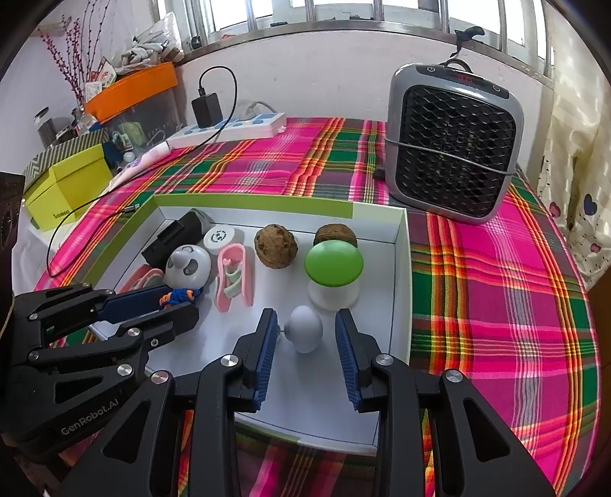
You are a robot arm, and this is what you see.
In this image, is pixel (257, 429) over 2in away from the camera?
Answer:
Yep
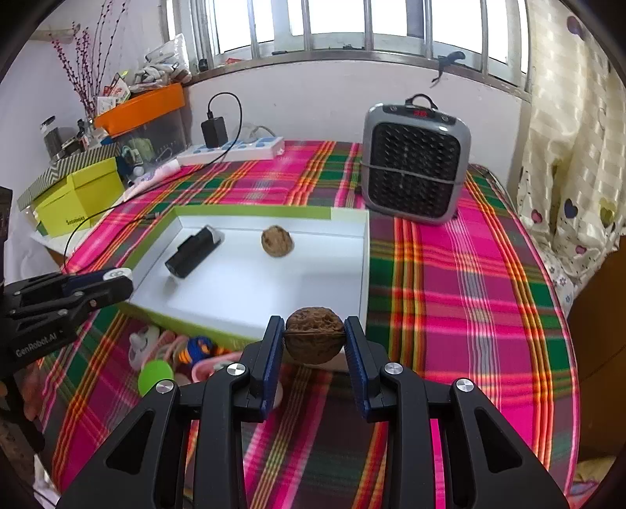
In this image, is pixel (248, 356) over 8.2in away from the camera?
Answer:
Nope
